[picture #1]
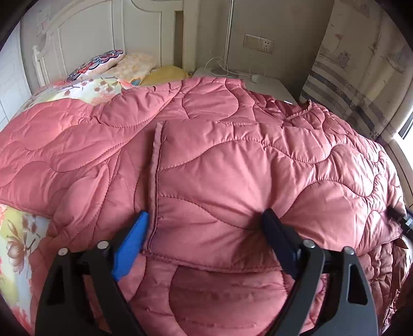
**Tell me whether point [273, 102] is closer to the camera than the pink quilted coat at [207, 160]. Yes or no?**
no

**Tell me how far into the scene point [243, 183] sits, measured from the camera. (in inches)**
4.6

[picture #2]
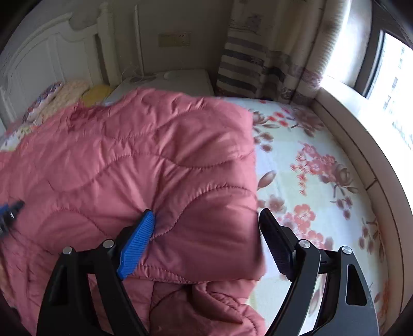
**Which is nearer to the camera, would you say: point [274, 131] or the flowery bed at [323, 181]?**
flowery bed at [323, 181]

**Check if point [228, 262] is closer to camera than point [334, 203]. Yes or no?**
yes

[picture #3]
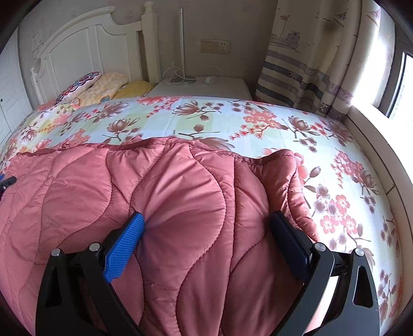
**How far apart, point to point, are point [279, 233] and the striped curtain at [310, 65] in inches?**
22.2

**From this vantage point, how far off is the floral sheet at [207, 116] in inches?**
10.3

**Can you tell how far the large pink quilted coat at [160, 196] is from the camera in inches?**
4.6

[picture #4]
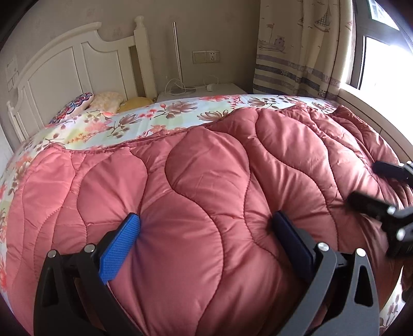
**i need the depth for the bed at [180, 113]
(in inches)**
12.2

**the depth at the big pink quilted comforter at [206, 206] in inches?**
4.2

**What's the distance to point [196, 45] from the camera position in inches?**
30.0

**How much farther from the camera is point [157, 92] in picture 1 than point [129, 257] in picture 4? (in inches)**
4.6

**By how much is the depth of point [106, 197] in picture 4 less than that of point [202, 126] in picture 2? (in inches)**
1.1

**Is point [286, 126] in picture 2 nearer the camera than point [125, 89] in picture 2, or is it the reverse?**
point [286, 126] in picture 2

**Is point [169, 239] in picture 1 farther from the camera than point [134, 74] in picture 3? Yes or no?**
no

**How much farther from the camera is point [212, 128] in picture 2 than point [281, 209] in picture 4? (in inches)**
1.3

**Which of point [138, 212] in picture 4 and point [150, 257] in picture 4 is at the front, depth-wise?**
point [150, 257] in picture 4

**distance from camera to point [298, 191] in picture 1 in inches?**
4.5

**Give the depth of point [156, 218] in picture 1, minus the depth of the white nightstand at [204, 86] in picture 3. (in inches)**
-24.2

